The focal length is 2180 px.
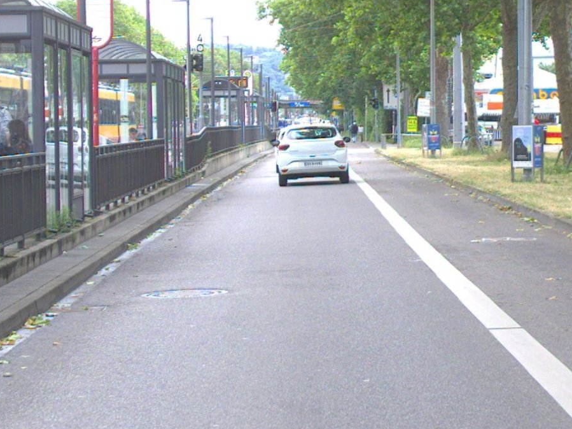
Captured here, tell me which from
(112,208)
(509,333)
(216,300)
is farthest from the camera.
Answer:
(112,208)

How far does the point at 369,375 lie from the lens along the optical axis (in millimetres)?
12969

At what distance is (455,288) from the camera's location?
61.8ft

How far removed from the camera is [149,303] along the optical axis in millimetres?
18725

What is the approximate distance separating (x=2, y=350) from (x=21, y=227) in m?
5.77

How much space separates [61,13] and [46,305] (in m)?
7.22

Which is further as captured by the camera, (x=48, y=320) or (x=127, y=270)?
(x=127, y=270)

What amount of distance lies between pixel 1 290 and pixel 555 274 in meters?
5.22

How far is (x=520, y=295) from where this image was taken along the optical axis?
1811cm

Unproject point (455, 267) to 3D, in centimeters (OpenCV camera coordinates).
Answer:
(168, 51, 2161)

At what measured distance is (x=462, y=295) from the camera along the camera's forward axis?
18.3 m

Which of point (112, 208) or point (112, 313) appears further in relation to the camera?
point (112, 208)

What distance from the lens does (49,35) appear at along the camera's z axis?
84.1 ft

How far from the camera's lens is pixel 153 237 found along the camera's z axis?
28694 millimetres

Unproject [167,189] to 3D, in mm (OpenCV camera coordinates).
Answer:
(-2091, -433, 38257)

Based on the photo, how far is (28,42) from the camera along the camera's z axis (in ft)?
93.0

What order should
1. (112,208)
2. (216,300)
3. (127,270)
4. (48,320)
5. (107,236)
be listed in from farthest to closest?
(112,208) > (107,236) > (127,270) > (216,300) > (48,320)

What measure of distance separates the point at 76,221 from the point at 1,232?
5287 mm

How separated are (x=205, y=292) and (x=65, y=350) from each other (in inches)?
195

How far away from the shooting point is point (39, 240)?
22.2m

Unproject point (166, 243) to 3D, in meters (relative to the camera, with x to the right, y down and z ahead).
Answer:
(-1.50, 0.36, 27.33)

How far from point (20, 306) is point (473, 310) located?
11.8 feet
